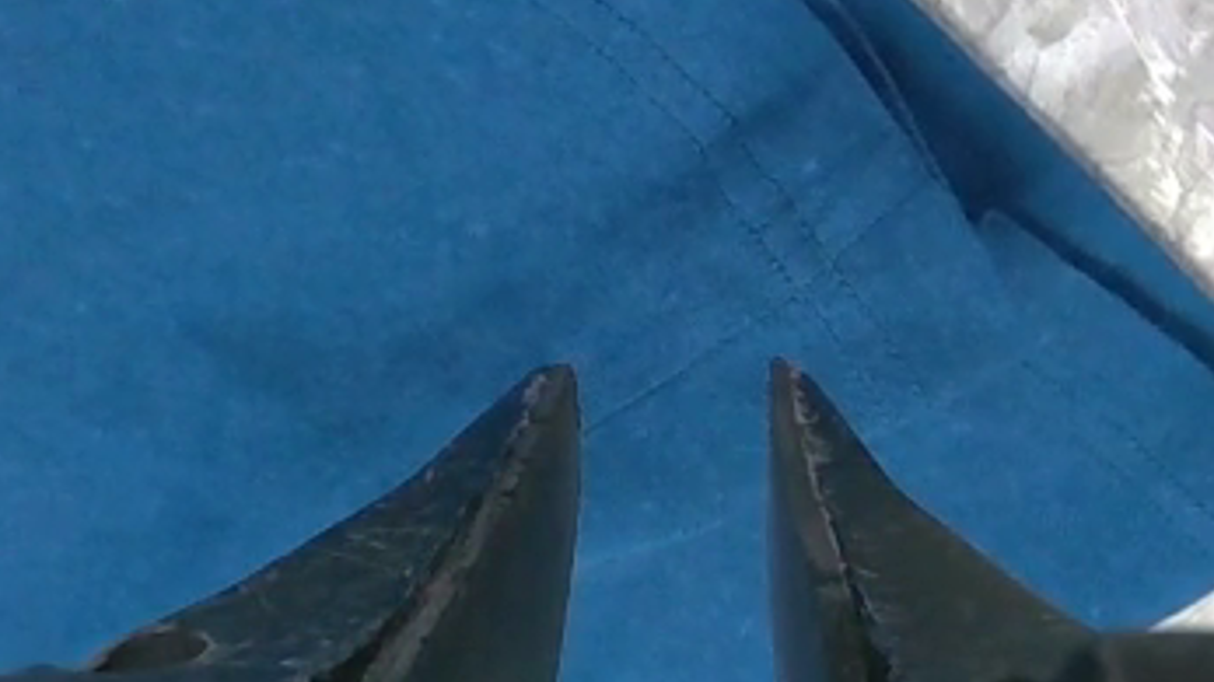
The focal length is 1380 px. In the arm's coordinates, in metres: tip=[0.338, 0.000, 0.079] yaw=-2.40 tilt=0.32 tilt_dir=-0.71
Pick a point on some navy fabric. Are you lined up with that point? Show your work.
Navy fabric: at (397, 64)
Spot straight below the gripper: (702, 138)
Offset right in the image ≈ -0.045 m
Offset up in the image ≈ 0.009 m
Image right, in the arm's axes = (cos(yaw), sin(yaw)) = (cos(-2.40), sin(-2.40)) = (-0.737, -0.675)
Image up, in the arm's axes = (-sin(yaw), cos(yaw)) = (0.675, -0.737)
Move = offset right × image right + offset up × image up = -0.045 × (-0.737, -0.675) + 0.009 × (0.675, -0.737) = (0.039, 0.024) m
New position = tip + move = (0.338, 0.000) + (0.039, 0.024) = (0.377, 0.024) m
Distance to move = √(0.039² + 0.024²) = 0.046 m
Lined up (within 0.02 m)? 0.046 ≥ 0.02, so no
